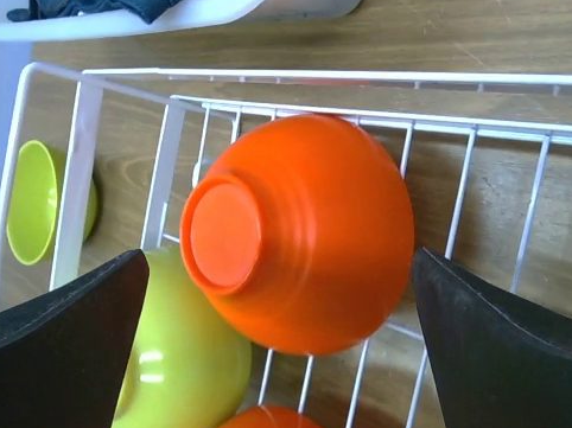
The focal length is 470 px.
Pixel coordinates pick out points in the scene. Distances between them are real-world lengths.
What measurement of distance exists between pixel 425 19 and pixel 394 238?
12.8cm

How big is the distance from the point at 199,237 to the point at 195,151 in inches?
6.86

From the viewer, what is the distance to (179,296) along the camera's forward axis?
0.235 meters

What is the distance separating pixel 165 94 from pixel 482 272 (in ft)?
0.923

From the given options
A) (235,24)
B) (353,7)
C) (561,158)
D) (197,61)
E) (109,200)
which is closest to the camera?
(561,158)

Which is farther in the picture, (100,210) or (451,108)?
(100,210)

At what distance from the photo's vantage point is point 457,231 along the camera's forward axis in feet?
0.724

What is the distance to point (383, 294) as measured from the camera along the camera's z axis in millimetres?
182

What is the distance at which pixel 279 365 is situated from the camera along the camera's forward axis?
11.60 inches

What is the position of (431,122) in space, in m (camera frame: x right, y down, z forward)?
(0.057, -0.036, 0.180)

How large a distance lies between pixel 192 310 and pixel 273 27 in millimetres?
189

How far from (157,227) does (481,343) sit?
0.238 metres

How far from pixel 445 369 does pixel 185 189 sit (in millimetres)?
275

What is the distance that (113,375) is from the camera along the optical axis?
12.5 cm

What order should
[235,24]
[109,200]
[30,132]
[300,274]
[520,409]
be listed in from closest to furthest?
1. [520,409]
2. [300,274]
3. [235,24]
4. [109,200]
5. [30,132]

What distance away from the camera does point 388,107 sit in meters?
0.248

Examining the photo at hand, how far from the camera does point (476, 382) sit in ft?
0.320

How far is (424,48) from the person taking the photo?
9.28 inches

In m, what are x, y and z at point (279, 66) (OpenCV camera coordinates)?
(-0.004, -0.096, 0.300)

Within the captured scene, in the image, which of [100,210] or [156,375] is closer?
[156,375]

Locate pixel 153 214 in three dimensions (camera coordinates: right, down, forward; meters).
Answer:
(-0.083, 0.000, 0.295)

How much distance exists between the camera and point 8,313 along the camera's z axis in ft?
0.318

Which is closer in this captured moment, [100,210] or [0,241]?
[0,241]
